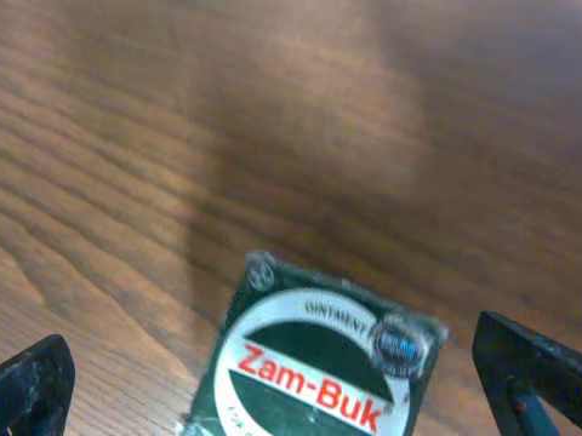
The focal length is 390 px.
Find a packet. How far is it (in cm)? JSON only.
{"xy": [325, 357], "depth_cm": 11.3}
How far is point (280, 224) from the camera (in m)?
0.146
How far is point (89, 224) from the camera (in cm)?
16.1
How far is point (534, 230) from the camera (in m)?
0.130
